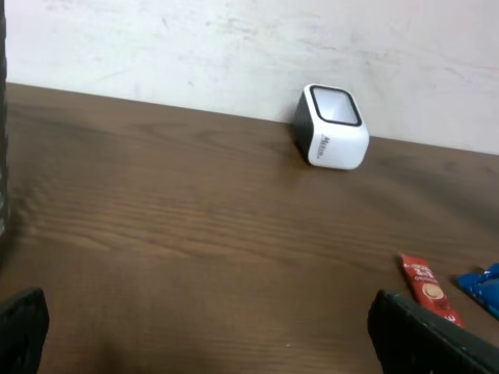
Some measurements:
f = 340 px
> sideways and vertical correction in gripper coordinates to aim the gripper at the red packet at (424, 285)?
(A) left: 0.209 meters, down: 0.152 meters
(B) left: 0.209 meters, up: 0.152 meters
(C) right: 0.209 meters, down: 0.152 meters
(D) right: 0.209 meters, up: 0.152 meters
C
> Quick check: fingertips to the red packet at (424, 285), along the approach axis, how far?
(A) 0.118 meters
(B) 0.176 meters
B
